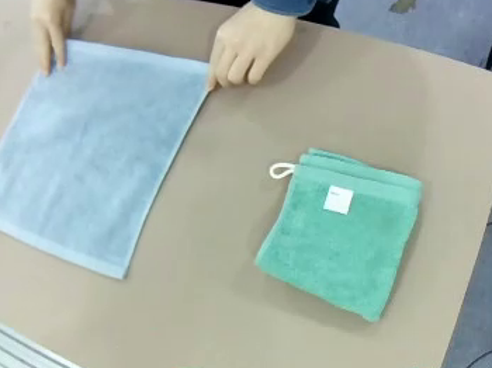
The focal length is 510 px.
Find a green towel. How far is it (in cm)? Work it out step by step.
Location: (339, 252)
Opposite edges: (315, 294), (370, 166)
Apparent size = √((370 − 315)² + (294 − 166)²) = 139 px
True size ≈ 17.9 cm
Depth = focal length × true size / apparent size = 510 × 17.9 / 139 = 65.7 cm
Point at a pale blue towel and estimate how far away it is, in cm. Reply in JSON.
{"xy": [86, 152], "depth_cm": 73.1}
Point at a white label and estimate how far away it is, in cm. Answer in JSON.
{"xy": [339, 195], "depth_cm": 64.6}
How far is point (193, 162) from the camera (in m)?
0.705
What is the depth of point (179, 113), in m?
0.723
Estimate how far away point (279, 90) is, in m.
0.714
